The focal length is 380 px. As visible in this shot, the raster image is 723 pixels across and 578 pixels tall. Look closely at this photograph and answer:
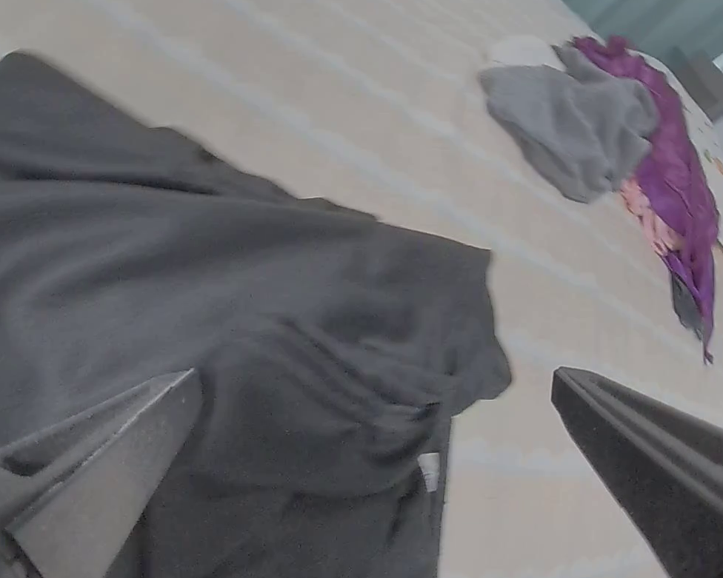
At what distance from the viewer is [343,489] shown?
16.0 centimetres

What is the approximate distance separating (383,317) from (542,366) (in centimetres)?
14.2

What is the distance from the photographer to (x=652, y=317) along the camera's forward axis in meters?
0.38

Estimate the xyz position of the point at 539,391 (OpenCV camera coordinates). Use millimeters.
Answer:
(120, 74, 253)

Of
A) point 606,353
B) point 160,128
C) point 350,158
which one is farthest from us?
point 606,353

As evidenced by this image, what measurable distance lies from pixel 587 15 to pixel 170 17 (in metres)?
1.65

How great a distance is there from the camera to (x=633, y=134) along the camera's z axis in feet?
1.01

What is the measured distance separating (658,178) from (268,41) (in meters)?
0.52

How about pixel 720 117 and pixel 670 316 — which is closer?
pixel 670 316

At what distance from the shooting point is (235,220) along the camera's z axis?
16.6cm

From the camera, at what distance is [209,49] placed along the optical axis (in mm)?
200

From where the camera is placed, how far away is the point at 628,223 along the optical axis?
0.43 m

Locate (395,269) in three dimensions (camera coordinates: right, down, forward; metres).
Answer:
(0.018, -0.010, 0.205)

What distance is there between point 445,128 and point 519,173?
88 mm

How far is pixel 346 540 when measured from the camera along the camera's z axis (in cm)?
15.4

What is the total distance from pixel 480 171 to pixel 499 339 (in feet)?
0.45

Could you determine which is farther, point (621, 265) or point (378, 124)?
point (621, 265)

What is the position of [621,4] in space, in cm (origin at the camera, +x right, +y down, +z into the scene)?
(103.0, -104.7, 102.3)

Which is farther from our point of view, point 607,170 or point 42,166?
point 607,170

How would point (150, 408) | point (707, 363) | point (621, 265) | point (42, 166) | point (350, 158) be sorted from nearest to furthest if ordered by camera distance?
point (150, 408) < point (42, 166) < point (350, 158) < point (621, 265) < point (707, 363)

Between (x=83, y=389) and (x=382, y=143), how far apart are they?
219 mm

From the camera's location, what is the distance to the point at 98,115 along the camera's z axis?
14.9 centimetres

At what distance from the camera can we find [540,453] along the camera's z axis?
23.7cm
